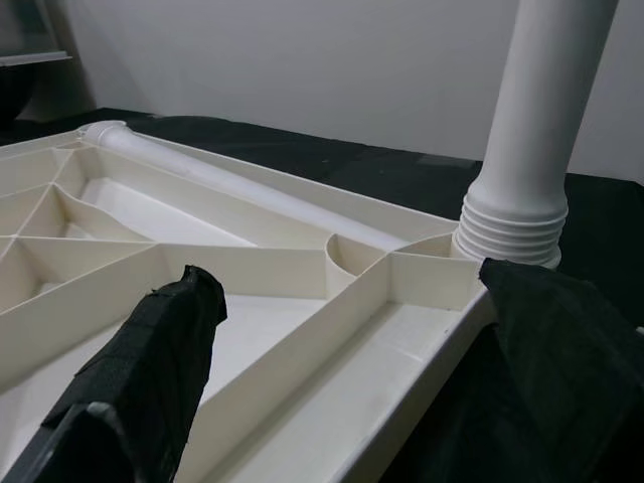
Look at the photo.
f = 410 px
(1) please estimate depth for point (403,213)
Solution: 0.301 meters
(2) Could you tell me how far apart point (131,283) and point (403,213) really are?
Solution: 0.187 meters
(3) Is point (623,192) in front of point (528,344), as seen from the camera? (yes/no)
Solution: No
